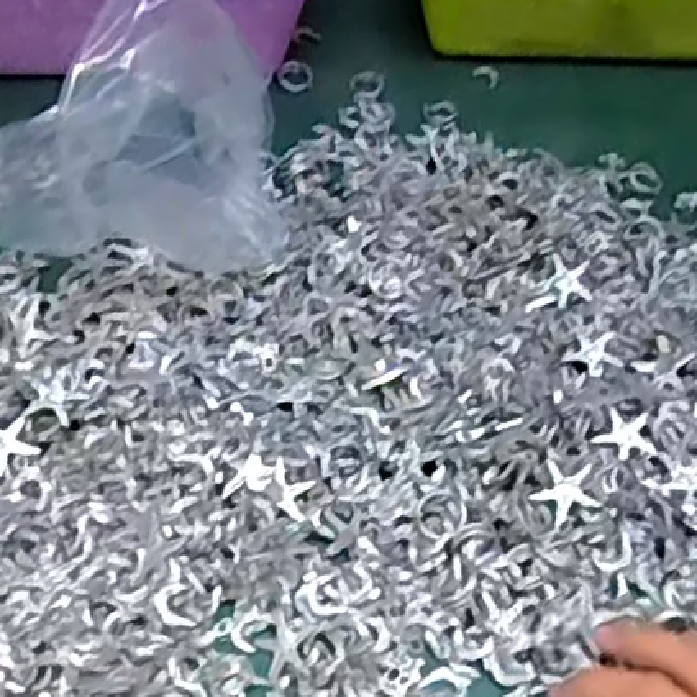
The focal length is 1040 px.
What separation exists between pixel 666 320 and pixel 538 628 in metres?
0.180

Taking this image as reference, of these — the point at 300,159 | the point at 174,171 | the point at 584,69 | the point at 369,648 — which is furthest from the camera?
the point at 584,69

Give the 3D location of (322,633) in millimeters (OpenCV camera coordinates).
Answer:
(-10, 113, 403)

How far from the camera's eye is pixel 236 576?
0.414 m

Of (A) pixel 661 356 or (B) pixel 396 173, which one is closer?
(A) pixel 661 356

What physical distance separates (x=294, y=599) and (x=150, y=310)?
0.163 meters

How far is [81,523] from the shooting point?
16.70 inches

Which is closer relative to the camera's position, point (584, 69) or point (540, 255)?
point (540, 255)

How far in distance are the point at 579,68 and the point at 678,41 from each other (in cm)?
6.3

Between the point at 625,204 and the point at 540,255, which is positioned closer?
the point at 540,255

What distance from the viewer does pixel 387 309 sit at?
0.519m

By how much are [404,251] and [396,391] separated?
9.4 cm

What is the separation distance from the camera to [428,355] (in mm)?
514

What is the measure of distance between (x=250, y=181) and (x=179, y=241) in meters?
0.048

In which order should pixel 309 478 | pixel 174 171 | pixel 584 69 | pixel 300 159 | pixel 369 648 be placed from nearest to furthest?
pixel 369 648, pixel 309 478, pixel 174 171, pixel 300 159, pixel 584 69

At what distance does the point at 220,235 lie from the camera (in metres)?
0.541

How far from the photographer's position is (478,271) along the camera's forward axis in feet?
1.779

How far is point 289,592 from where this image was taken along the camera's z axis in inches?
16.39

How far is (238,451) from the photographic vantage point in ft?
1.461

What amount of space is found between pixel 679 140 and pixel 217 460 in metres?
0.388

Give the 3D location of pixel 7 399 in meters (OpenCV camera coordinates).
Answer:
(-0.150, 0.023, 0.455)

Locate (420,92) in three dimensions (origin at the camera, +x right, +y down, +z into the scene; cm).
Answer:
(4.5, -15.9, 67.1)

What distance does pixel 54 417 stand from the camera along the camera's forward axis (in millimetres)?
446
